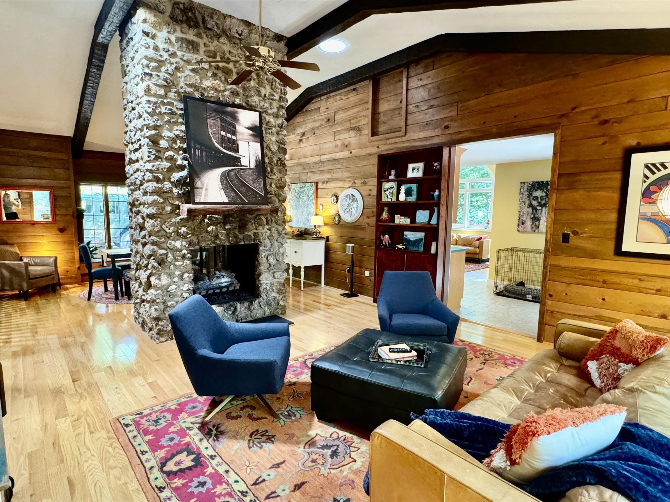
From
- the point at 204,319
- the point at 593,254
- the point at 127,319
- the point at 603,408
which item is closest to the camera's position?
the point at 603,408

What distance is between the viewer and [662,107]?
10.1 feet

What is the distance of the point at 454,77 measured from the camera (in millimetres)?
4290

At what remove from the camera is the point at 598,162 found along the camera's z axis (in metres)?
3.41

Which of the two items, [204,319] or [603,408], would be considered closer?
[603,408]

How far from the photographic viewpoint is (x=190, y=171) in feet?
11.9

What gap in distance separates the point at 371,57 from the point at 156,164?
3.11 meters

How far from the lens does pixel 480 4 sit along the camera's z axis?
9.55 feet

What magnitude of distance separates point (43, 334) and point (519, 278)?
7.20 m

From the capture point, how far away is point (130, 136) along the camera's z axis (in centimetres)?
391

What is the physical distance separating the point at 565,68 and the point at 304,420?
12.9ft

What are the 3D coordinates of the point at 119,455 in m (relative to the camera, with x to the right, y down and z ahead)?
(-1.25, 1.19, 1.99)

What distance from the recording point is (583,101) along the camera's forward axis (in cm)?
345

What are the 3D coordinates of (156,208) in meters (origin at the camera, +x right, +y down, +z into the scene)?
(-1.87, -0.44, 3.61)

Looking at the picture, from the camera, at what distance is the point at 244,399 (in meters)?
2.62

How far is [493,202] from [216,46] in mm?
5963

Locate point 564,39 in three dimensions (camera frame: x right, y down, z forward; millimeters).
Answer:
(2102, -1948, 3389)

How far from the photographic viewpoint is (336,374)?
2238mm

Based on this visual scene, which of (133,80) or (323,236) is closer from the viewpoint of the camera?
(133,80)

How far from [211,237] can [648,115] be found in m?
4.28

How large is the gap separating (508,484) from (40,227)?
25.0ft

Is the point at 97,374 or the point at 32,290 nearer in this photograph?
the point at 97,374

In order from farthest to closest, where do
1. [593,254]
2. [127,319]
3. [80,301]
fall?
1. [80,301]
2. [127,319]
3. [593,254]
